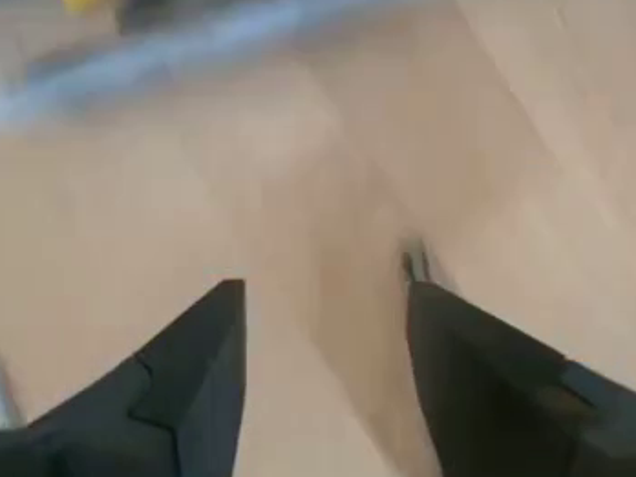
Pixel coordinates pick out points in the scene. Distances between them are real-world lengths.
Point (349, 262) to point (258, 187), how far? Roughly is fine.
about 4 cm
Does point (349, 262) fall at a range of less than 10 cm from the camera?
no
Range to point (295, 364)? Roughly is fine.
about 20 cm
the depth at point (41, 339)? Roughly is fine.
about 19 cm
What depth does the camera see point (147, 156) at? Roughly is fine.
about 19 cm
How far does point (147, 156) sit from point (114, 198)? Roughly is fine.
about 2 cm
